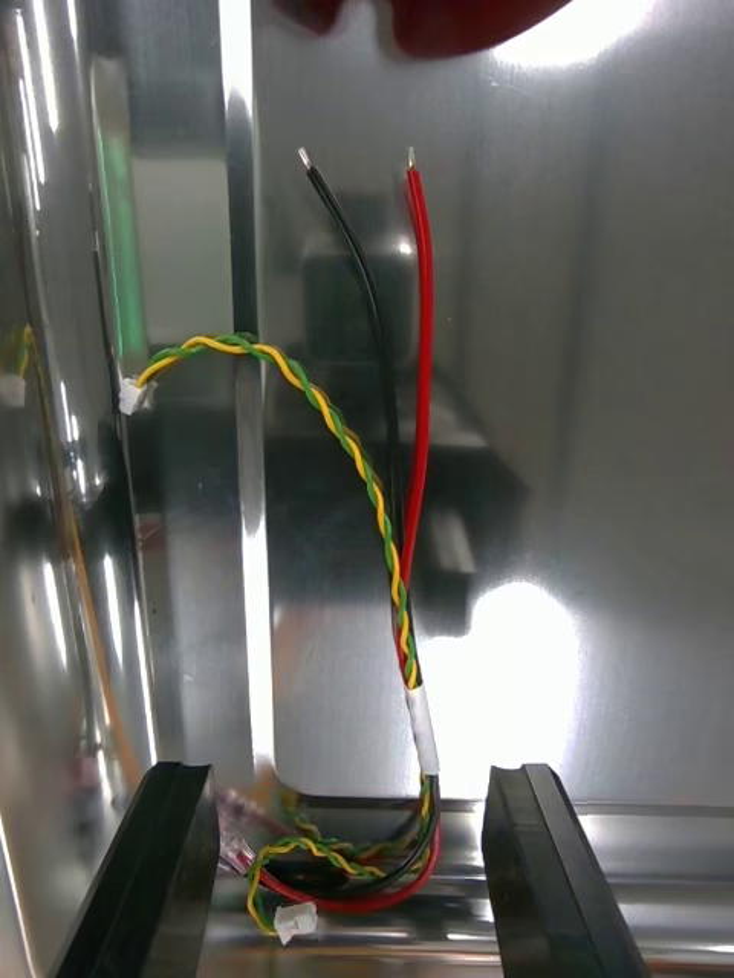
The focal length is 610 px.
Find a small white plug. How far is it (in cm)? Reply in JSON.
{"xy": [289, 922], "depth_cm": 14.8}
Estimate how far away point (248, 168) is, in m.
0.10
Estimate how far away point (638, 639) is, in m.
0.13
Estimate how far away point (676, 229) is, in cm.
10.3
